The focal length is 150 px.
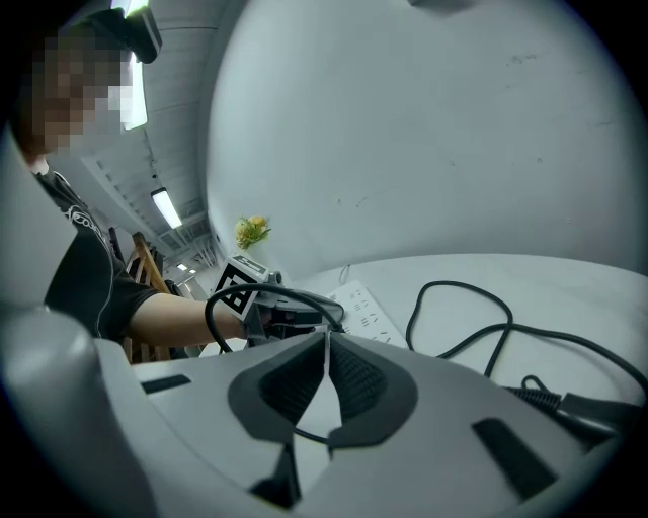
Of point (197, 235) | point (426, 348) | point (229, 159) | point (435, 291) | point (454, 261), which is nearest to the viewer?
point (426, 348)

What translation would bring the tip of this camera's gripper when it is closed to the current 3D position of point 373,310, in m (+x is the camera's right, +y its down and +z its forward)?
(0.081, 0.025, 0.117)

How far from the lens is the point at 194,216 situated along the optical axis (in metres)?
2.459

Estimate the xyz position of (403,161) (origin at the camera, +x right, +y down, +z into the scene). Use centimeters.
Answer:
(18.0, -22.5, 29.4)

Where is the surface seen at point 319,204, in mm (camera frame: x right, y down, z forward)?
(-21, -198, 537)

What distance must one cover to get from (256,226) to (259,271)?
35.6 centimetres

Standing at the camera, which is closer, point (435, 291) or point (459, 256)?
point (435, 291)

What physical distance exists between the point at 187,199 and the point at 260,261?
2922 mm

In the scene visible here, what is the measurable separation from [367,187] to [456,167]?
0.222 meters

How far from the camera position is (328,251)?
0.628 m

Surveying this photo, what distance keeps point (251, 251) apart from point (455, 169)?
616 millimetres

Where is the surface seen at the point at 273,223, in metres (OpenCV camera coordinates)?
(-0.290, -0.205, 0.828)

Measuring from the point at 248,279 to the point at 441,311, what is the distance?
0.876 feet

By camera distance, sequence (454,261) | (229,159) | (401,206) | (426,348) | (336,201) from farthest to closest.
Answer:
(229,159), (336,201), (401,206), (454,261), (426,348)

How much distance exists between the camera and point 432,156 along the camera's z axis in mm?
248

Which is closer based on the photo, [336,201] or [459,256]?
[459,256]

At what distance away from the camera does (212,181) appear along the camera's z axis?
1384 mm

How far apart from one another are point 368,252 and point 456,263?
0.274 m

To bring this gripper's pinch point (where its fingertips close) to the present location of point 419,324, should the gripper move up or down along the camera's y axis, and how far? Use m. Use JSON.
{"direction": "down", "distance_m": 0.037}

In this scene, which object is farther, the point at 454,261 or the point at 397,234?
the point at 397,234

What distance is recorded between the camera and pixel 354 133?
327 millimetres

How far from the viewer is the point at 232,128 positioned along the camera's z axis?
0.665m

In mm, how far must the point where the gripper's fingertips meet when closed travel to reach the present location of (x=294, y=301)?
122

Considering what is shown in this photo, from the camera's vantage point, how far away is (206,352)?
17.74 inches

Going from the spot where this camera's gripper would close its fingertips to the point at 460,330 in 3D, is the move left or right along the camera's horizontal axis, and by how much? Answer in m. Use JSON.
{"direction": "right", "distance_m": 0.167}

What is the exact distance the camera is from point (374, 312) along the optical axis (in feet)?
0.713

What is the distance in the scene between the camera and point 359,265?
491 mm
